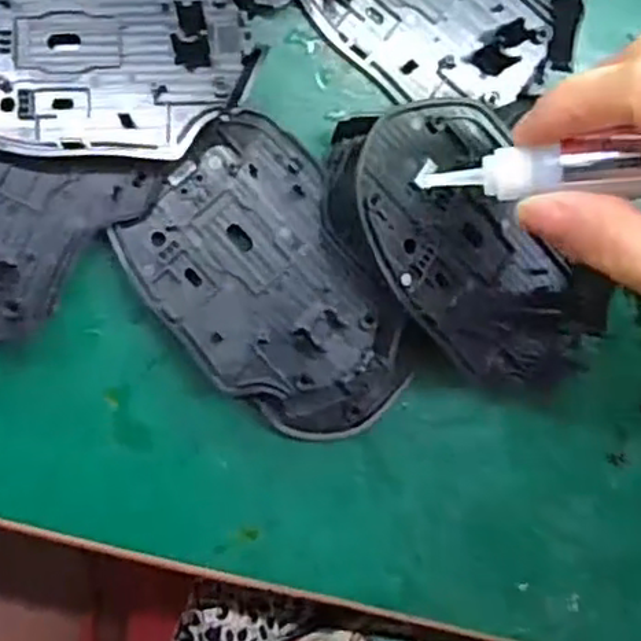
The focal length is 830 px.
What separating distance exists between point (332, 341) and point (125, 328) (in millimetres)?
72

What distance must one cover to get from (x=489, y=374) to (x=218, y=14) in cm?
15.4

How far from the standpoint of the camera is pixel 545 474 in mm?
321

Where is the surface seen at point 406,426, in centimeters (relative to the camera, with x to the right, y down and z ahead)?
(3.2, 3.9, 31.2)

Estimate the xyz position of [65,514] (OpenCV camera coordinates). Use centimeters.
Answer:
(-8.9, 6.8, 28.8)

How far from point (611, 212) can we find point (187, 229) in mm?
135

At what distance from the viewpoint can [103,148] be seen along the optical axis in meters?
0.26

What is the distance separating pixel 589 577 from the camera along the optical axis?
1.087 feet

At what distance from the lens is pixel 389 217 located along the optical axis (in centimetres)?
26.9

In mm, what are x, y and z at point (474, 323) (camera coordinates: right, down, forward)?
(53, 1, 290)

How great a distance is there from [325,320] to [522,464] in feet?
0.32

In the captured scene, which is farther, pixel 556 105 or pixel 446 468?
pixel 446 468

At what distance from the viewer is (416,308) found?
27.4cm

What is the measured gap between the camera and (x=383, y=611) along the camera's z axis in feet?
1.04

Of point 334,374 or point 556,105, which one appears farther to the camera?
point 334,374

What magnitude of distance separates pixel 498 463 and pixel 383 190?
118mm

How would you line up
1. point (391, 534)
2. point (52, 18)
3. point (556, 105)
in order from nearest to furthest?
point (556, 105) < point (52, 18) < point (391, 534)

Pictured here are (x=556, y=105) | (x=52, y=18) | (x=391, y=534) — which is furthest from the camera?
(x=391, y=534)

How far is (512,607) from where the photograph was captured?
323 millimetres

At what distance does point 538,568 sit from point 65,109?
0.24 m

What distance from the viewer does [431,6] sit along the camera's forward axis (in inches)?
11.68

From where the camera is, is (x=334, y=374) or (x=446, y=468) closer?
(x=334, y=374)

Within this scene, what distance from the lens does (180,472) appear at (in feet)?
0.97
